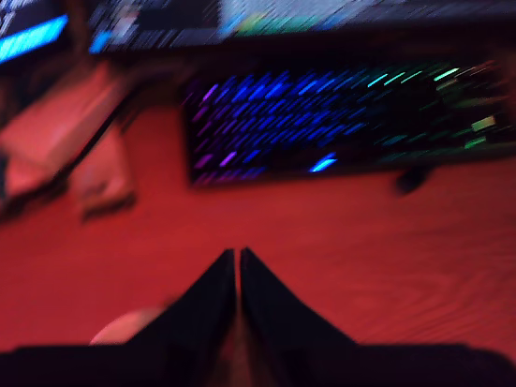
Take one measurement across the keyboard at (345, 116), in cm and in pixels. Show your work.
True size ≈ 37.1 cm
Opposite edges: (187, 130), (508, 102)
Size in pixels = √((508 - 187)² + (130 - 102)²) = 322 px
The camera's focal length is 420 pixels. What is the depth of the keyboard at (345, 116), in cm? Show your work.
Depth = focal length · true size / size in pixels = 420 · 37.1 / 322 = 48.4 cm
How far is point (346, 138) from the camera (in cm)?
47.0
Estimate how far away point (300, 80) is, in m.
0.51
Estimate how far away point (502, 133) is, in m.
0.47
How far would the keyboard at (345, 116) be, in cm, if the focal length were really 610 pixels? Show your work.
Depth = focal length · true size / size in pixels = 610 · 37.1 / 322 = 70.3 cm
